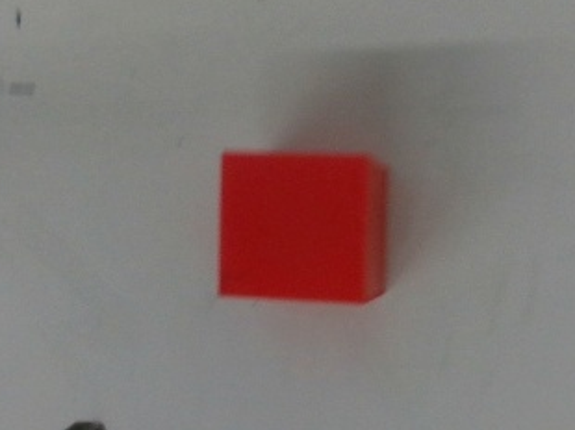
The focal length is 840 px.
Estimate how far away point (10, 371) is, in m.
0.35
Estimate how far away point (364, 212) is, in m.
0.26
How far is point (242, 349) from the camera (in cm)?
32.9
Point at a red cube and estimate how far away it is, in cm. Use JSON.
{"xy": [303, 199], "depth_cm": 26.0}
